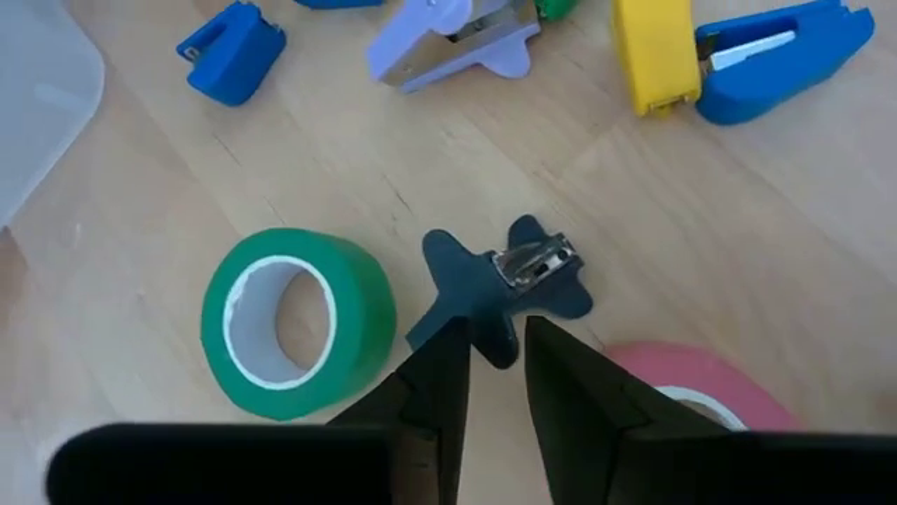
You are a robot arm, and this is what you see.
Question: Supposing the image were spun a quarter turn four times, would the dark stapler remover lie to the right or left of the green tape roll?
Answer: right

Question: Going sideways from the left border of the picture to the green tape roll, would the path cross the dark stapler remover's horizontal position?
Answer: no

